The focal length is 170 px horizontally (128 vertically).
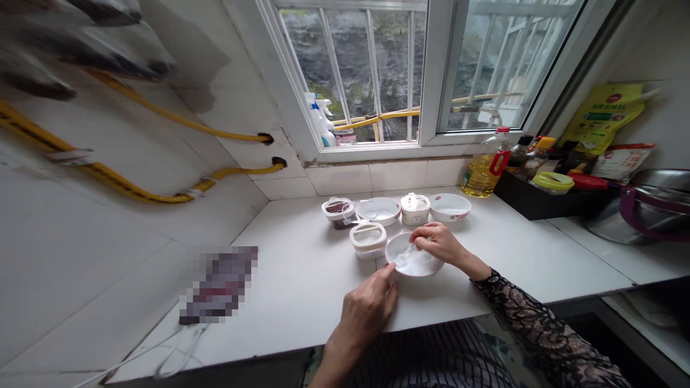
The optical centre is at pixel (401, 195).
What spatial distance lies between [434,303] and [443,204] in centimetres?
31.6

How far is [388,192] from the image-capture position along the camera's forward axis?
64.3cm

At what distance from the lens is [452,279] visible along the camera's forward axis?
34.4 cm

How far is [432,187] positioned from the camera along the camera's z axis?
662 mm

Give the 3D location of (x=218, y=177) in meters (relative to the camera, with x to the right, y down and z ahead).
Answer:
(-0.447, -0.058, 0.413)

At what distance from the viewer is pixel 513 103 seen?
1104mm

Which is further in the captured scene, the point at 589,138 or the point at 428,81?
the point at 589,138

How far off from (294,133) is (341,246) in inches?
16.94

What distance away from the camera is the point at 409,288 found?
12.96 inches

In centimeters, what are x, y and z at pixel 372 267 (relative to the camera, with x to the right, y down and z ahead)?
(-6.4, 21.0, 36.9)

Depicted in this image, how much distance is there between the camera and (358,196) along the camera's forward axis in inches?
25.30

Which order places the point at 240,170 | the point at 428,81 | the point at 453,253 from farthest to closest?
the point at 240,170
the point at 428,81
the point at 453,253

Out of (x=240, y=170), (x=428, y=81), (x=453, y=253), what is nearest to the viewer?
(x=453, y=253)

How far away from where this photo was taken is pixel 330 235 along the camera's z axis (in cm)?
45.2

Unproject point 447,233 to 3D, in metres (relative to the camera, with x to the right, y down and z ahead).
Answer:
(0.083, 0.091, 0.305)

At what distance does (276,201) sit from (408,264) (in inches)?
21.81

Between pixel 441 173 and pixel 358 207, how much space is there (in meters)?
0.341

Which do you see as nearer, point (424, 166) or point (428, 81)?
point (428, 81)

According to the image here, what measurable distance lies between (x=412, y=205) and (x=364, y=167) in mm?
248

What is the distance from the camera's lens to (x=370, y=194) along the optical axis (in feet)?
2.097

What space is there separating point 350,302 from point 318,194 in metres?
0.475

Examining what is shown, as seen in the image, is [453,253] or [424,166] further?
[424,166]

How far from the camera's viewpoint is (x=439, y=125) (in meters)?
0.547
